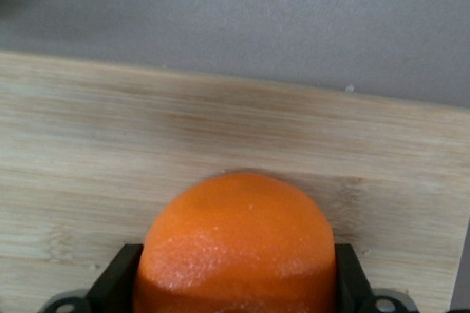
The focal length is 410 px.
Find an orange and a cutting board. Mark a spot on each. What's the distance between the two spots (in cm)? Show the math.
Orange: at (235, 277), depth ≈ 12.3 cm
Cutting board: at (66, 153), depth ≈ 17.3 cm
Offset across the image ≈ 8.2 cm
Depth offset = 17.3 - 12.3 = 5.0 cm
Straight-line distance = √(offset across the image² + depth offset²) = √(8.2² + 5.0²) = 9.6 cm
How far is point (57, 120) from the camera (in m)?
0.171
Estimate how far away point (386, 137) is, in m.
0.176
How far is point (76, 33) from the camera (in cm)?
17.9
